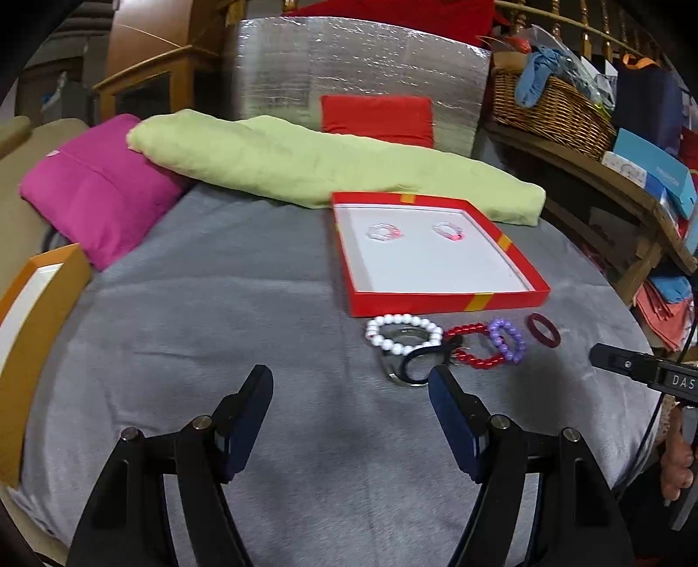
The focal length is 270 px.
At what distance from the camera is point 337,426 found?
0.581 feet

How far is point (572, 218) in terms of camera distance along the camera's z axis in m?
0.68

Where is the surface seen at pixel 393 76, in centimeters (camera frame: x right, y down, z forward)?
(16.9, -83.1, 73.0)

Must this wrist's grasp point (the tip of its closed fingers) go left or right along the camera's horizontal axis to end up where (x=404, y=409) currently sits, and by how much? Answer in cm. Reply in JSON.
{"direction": "right", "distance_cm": 4.3}

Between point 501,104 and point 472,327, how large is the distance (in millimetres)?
882

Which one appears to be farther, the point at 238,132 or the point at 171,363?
the point at 238,132

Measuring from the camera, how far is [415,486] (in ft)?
0.48

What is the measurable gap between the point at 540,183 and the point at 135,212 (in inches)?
53.75

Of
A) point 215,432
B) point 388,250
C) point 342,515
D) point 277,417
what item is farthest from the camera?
point 388,250

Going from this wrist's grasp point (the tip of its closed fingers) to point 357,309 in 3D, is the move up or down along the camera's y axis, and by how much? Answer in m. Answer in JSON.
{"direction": "up", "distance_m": 0.024}

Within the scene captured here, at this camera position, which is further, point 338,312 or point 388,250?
point 388,250

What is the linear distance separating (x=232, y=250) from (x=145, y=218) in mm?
208

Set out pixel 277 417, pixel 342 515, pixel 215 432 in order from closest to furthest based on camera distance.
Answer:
pixel 215 432 → pixel 342 515 → pixel 277 417

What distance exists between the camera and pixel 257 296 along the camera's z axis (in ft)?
0.88

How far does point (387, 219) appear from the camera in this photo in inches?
16.42

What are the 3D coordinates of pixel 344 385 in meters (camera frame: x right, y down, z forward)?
(-0.003, 0.068, 0.202)

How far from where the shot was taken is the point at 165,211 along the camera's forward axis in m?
0.40

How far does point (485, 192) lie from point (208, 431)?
1.939 ft

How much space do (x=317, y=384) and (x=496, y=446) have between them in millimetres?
157

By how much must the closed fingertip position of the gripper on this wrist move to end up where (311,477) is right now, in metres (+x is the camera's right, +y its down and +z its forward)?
(-0.024, 0.084, 0.017)

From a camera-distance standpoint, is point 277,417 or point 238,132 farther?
point 238,132

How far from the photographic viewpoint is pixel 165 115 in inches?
13.55

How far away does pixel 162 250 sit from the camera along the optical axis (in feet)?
1.04

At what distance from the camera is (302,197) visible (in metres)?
0.43

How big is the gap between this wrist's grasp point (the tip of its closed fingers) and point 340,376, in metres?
0.08

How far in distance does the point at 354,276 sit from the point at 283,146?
1.044 feet

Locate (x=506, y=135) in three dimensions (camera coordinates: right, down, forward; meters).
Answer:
(0.590, -0.610, 0.731)
